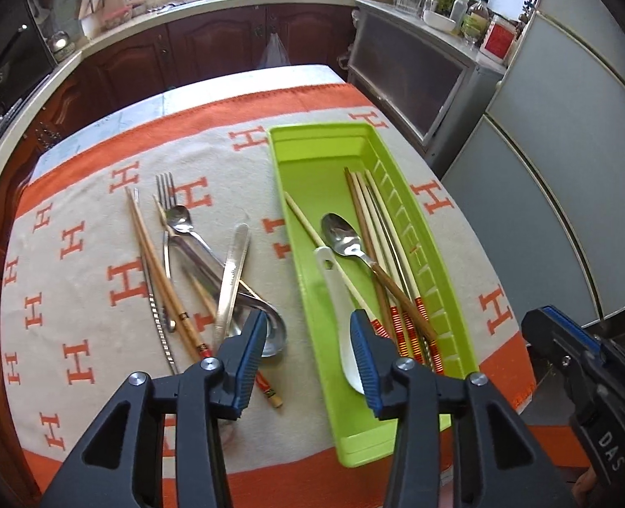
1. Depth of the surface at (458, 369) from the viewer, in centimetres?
16.7
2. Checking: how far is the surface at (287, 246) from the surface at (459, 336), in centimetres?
16.8
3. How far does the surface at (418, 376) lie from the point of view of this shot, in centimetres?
7.1
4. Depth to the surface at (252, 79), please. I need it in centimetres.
36.9
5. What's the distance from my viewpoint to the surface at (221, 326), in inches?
7.2
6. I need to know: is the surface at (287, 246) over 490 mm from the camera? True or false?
False
